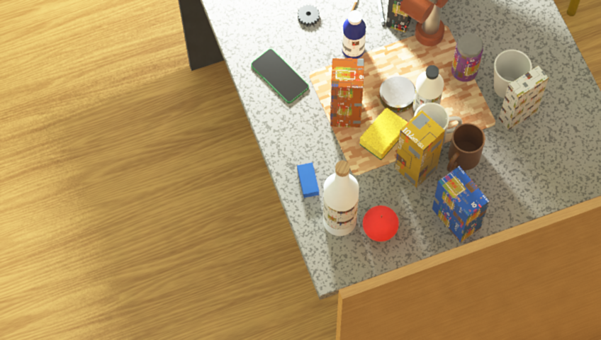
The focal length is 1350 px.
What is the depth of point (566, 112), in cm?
317.7
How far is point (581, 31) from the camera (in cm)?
420.6
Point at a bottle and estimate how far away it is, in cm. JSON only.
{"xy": [354, 36], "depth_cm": 313.4}
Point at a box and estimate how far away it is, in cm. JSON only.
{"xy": [346, 92], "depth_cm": 299.9}
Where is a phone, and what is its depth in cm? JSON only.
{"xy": [280, 76], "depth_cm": 321.2}
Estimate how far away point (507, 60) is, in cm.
315.5
